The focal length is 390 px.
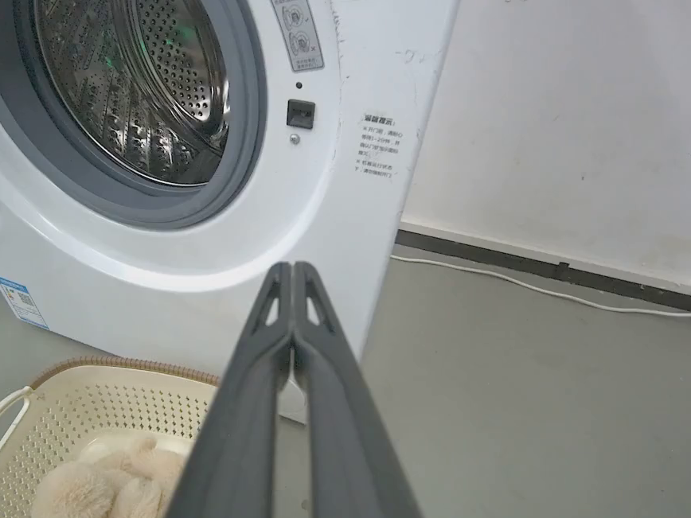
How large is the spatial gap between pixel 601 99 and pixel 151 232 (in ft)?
2.57

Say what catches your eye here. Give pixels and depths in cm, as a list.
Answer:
- basket (94, 414): 50.4 cm

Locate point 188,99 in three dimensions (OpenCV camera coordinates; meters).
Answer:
(-0.260, -0.267, 0.607)

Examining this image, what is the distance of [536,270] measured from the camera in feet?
3.15

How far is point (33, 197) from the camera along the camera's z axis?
1.467 ft

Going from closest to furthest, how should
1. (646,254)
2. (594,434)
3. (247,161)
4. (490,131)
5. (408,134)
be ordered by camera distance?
(408,134) → (247,161) → (594,434) → (490,131) → (646,254)

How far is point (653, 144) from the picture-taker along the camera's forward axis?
2.519ft

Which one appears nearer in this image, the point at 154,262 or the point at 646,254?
the point at 154,262

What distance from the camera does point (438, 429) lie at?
2.138 feet

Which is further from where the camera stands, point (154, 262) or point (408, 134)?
point (154, 262)

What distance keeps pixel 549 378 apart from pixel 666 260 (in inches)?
15.37

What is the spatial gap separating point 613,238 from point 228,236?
830 mm

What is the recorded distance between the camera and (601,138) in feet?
2.55

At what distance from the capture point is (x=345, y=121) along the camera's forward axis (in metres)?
0.29

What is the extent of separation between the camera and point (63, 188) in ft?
1.41

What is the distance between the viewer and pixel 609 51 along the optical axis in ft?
2.27

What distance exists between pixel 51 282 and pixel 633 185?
1.04 meters

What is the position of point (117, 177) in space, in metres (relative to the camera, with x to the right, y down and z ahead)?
(-0.309, -0.111, 0.483)
